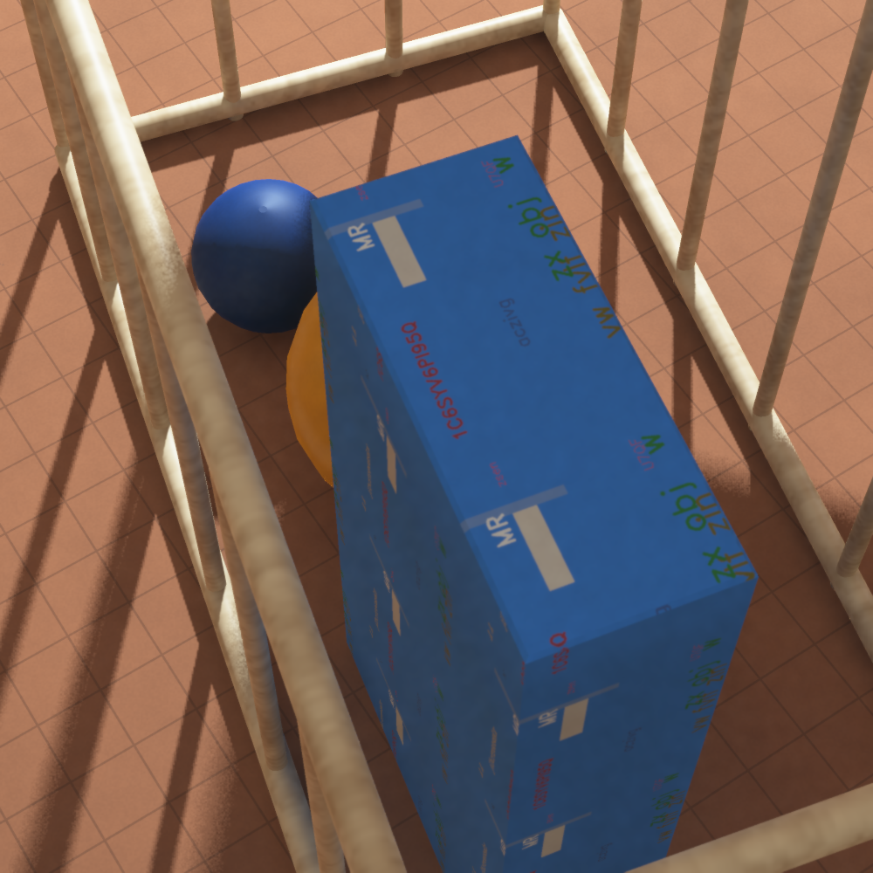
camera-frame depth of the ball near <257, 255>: 48.2 centimetres
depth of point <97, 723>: 45.7 centimetres
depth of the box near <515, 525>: 28.6 centimetres
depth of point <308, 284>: 48.7 centimetres
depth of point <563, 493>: 28.9 centimetres
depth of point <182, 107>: 54.2 centimetres
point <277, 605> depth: 28.8 centimetres
